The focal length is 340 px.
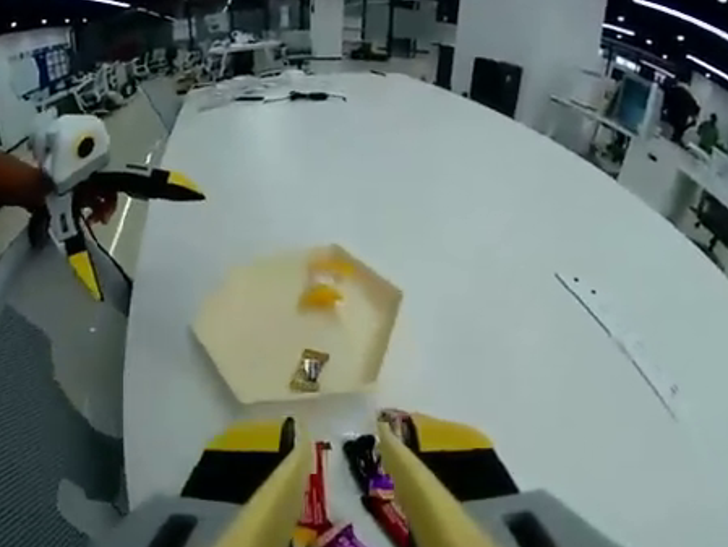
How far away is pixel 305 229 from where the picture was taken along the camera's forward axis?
1.624 feet

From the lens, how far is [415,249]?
47.7 cm

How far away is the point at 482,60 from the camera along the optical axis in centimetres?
228.6

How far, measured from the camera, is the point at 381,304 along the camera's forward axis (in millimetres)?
374

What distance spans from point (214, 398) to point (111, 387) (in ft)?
0.45

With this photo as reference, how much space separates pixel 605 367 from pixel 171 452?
47.8cm

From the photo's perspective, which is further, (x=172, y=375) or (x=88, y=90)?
(x=88, y=90)

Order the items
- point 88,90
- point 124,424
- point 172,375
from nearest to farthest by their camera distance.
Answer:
1. point 124,424
2. point 172,375
3. point 88,90

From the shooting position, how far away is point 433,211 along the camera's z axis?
55.8 centimetres

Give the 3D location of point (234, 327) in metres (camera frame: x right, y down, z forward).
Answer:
(-0.140, 0.058, 0.348)

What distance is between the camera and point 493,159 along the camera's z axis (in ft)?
2.52

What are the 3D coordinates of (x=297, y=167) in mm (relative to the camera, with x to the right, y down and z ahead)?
(-132, -212, 654)

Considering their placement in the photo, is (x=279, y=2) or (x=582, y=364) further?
(x=279, y=2)

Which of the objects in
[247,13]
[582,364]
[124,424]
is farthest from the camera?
[247,13]

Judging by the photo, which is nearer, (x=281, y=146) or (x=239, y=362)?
(x=239, y=362)

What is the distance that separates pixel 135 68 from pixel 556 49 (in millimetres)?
6439

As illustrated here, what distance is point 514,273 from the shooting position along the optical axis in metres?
0.45

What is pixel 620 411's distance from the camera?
0.931 ft

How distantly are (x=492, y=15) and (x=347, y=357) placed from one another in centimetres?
326.8

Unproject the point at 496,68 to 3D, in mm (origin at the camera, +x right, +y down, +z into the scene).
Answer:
(1086, -1635, 2244)

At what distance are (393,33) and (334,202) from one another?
250.03 inches

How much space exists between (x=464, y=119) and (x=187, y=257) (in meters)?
0.97

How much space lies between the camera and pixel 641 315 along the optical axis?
0.40 meters
